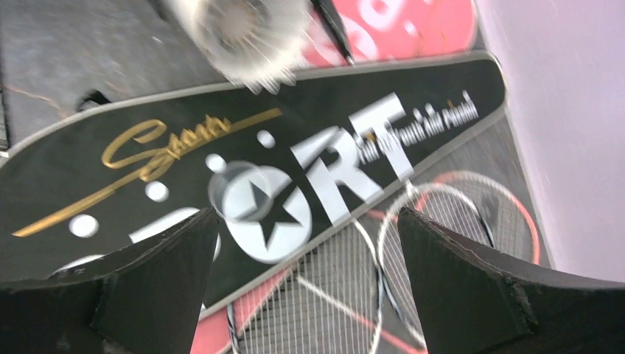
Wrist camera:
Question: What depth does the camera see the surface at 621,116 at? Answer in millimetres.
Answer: 433 millimetres

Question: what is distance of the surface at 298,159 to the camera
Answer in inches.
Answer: 14.7 inches

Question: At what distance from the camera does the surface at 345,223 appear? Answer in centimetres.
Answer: 38.7 centimetres

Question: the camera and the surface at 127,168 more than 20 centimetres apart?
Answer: yes

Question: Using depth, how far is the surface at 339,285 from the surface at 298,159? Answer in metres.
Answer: 0.169 metres

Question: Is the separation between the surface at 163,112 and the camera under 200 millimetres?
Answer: no

